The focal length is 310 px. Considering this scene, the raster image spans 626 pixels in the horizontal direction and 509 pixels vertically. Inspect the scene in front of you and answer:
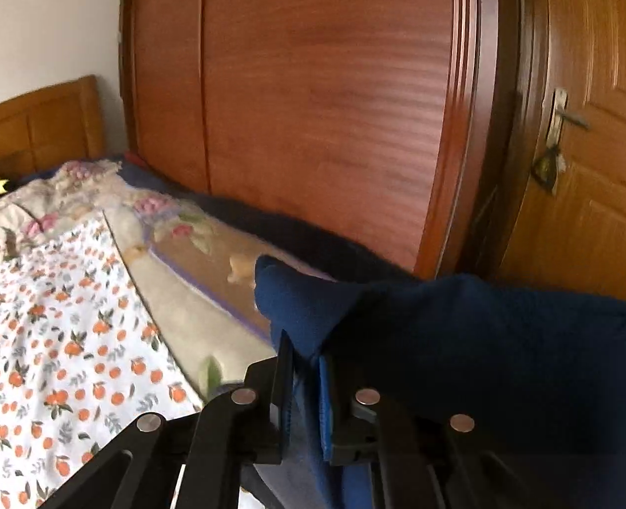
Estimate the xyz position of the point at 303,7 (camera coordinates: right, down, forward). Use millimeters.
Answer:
(-14, -441, 412)

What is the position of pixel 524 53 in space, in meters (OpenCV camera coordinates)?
(0.601, -0.571, 0.561)

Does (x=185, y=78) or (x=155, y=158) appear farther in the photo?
(x=155, y=158)

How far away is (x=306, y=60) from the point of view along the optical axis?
0.467 meters

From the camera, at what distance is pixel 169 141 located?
962 mm

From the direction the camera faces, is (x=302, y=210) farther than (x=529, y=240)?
No

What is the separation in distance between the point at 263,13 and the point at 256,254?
48.8 cm

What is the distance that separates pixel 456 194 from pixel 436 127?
9.9 cm

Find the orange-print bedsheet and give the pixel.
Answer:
(26,353)

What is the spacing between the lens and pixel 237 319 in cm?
40.5

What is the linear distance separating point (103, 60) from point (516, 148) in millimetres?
2012

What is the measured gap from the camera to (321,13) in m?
0.400

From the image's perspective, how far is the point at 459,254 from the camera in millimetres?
429

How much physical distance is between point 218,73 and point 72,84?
4.085 feet

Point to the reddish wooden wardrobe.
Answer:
(318, 91)

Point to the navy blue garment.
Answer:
(482, 339)

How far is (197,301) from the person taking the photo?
42.9 centimetres

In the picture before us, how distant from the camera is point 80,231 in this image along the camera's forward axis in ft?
2.145

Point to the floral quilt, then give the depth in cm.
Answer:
[75,205], 84.7 cm

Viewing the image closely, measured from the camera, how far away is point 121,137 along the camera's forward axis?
146.6 cm

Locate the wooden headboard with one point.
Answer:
[21, 125]

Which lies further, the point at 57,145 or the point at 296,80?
the point at 57,145
